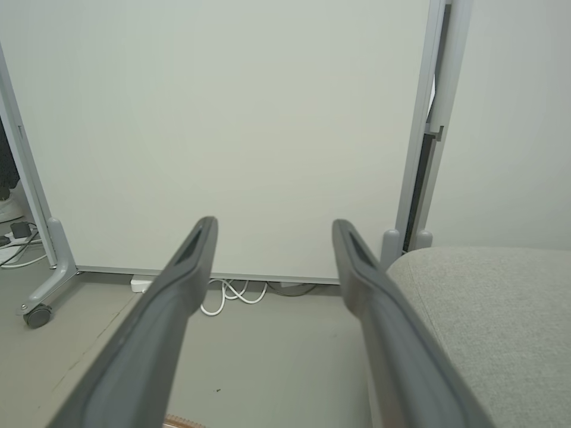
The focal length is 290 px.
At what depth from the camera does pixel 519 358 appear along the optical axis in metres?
0.275

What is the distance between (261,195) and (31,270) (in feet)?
3.023

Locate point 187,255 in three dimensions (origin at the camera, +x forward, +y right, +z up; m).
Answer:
(0.090, -0.031, -0.013)

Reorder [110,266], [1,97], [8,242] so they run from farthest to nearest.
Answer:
[8,242] → [110,266] → [1,97]

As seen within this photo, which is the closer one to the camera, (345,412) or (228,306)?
(345,412)

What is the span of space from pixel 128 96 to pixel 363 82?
1.766 feet

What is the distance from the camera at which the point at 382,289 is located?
7.6 cm

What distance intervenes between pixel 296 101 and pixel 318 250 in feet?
1.282

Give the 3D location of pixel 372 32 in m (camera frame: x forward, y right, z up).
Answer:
(0.583, 0.175, 0.366)

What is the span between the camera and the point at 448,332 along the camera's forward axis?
1.068ft

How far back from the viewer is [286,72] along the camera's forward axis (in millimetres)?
626

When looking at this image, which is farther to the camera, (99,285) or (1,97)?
(99,285)

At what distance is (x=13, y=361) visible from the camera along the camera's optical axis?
66.2 centimetres

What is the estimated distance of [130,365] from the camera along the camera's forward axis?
5.8 centimetres

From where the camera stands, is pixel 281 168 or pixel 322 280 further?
pixel 322 280

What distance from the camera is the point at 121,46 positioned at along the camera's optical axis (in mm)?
625

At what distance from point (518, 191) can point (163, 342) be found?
85.7 centimetres

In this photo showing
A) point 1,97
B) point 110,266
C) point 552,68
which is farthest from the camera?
point 110,266

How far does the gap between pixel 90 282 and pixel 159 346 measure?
1.087 metres

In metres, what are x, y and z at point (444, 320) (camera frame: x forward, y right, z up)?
(0.344, 0.186, -0.125)

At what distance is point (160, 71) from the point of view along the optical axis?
0.641 m

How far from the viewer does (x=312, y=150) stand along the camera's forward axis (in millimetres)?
692

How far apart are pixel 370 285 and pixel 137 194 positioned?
2.684 feet
